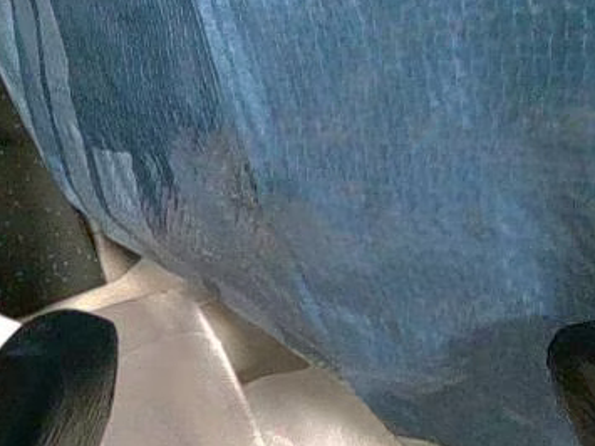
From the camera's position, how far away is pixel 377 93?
11.1 cm

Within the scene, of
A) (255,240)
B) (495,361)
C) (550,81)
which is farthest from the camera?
(255,240)

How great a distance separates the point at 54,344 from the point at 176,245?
157mm

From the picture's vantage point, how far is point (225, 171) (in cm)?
16.4

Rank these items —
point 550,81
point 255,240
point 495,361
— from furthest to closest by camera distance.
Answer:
point 255,240 > point 495,361 > point 550,81

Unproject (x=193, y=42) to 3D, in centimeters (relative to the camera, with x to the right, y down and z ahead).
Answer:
(-2.2, -3.8, 14.3)

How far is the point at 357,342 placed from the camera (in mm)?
166

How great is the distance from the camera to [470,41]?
0.094 m

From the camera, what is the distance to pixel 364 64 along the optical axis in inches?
4.34

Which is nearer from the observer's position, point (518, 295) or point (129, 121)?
point (518, 295)

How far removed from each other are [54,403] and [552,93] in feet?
0.233

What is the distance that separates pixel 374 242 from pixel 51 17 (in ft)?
0.509

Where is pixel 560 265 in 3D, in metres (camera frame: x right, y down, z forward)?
(0.040, 0.007, 0.106)

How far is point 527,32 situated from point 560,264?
0.037 m

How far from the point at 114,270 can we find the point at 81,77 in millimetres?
420

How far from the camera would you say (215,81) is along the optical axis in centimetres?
14.3

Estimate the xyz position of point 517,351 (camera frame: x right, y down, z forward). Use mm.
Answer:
(38, 23, 121)

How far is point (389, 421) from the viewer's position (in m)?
0.178

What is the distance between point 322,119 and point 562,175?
0.044m

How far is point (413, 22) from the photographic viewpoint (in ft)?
0.326

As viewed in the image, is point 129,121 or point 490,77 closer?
point 490,77

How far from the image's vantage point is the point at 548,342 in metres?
0.115
